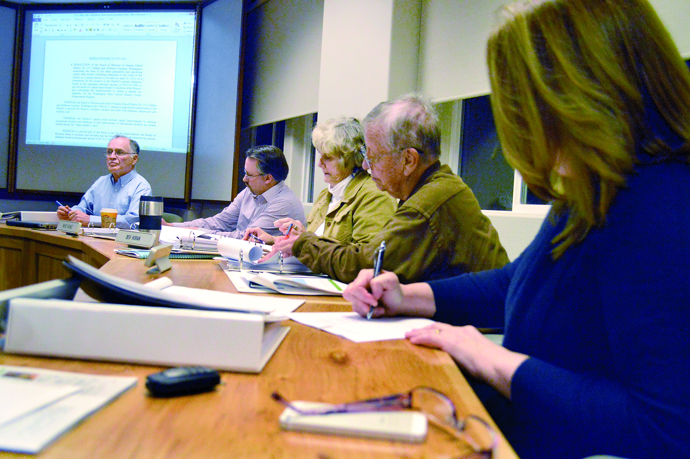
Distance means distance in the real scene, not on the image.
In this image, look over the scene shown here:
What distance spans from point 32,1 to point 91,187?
2.23 m

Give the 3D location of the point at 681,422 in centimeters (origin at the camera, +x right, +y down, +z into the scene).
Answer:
(37, 21, 53)

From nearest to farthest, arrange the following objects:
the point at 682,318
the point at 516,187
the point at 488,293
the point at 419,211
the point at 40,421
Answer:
the point at 40,421 < the point at 682,318 < the point at 488,293 < the point at 419,211 < the point at 516,187

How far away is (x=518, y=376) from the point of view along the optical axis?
0.65 m

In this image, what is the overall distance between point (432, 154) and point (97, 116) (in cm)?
413

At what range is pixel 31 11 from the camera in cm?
479

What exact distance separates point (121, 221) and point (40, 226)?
54cm

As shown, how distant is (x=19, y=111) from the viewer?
4719mm

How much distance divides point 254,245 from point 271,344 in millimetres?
916

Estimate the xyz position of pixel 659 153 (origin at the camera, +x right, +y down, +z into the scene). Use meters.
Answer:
(0.42, -0.10, 0.65)

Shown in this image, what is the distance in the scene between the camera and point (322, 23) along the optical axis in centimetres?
400

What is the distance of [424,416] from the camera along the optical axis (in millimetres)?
481

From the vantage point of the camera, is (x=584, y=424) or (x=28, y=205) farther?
(x=28, y=205)

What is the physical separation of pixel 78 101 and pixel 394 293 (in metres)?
4.74

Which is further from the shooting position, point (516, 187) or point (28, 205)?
point (28, 205)

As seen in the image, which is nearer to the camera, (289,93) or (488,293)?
(488,293)

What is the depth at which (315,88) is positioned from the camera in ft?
13.5

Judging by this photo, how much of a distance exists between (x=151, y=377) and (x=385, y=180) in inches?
49.5

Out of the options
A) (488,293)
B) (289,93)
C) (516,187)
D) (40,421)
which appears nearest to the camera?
(40,421)

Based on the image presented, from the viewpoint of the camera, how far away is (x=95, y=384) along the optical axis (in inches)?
20.4

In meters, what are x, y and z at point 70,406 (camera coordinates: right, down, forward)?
(-0.26, 0.17, 0.46)

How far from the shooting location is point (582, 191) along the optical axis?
0.66 metres

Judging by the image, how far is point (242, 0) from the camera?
455 centimetres
